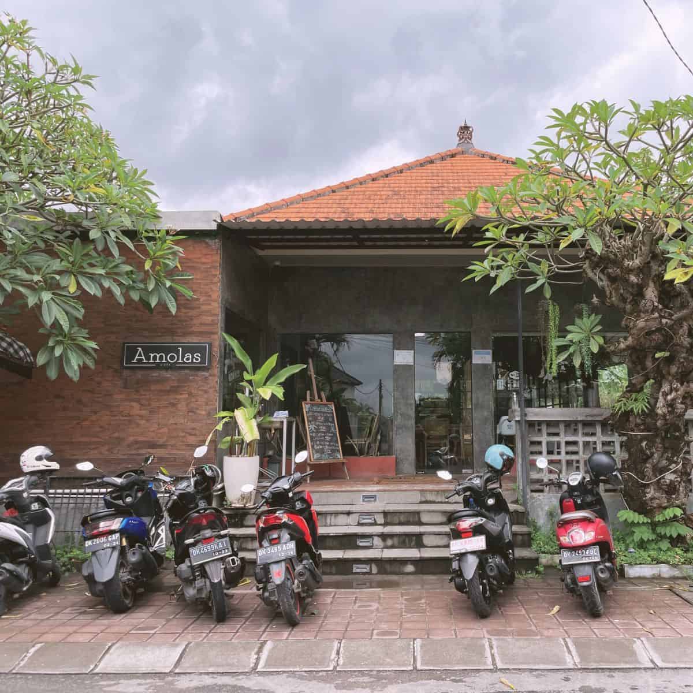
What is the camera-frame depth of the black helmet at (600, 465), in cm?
518.0
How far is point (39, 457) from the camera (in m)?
5.645
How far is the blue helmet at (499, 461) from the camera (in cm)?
518.4
